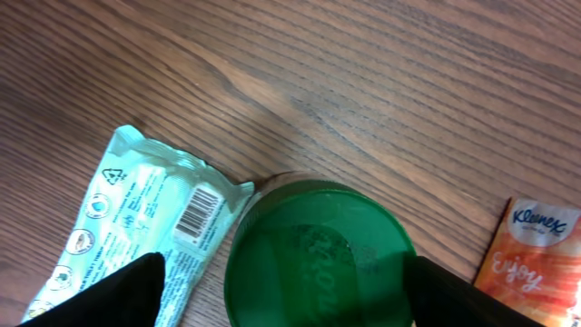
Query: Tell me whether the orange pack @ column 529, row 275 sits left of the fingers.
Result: nope
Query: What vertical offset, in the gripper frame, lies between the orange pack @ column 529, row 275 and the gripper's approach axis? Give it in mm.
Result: down: 47
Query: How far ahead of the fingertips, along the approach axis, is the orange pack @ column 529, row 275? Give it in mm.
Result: 45
